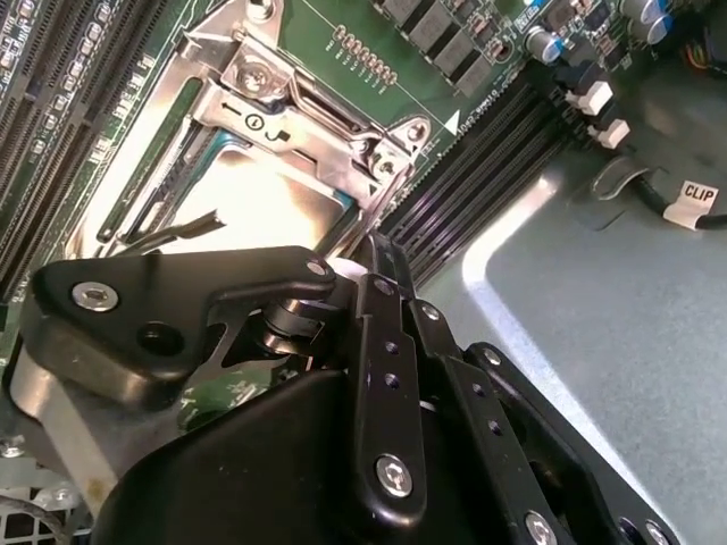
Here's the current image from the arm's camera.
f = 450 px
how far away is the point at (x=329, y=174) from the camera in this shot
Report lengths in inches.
It's roughly 5 in from the lens.
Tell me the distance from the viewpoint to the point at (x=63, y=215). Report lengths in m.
Approximately 0.11 m.
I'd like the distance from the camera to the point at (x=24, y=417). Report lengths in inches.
I'd estimate 3 in.
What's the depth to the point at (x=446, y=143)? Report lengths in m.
0.14 m.
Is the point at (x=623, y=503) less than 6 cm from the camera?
Nope.
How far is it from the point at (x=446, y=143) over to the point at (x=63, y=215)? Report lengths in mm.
They're about 109 mm apart.
